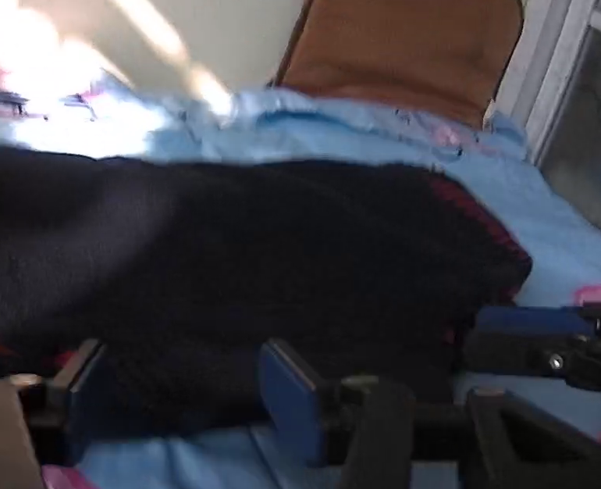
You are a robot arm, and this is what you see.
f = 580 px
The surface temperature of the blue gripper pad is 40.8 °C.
What's the depth to pixel (x=483, y=118)? (in cm) No need to be exact.
82 cm
Could you estimate how far pixel (x=514, y=169) is from the camera? (in cm) No need to be exact.
69 cm
In this photo, does pixel (x=581, y=8) lie less than 40 cm from the point the shot was taken from?
no
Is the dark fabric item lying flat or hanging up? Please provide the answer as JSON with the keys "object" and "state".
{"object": "dark fabric item", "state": "lying flat"}
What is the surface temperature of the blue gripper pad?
The surface temperature of the blue gripper pad is 40.8 °C.
Say the depth of the brown cushion at pixel (x=398, y=26). (in cm) No need to be exact.
66 cm
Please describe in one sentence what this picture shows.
A dark piece of fabric with red edging lies on a light blue patterned sheet, with black and blue gripper jaws in the foreground and a brown, cushion-like object in the background.
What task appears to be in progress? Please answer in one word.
Folding
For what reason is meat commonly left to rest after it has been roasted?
Meat is rested after roasting so that it retains more of its juices when it is carved.
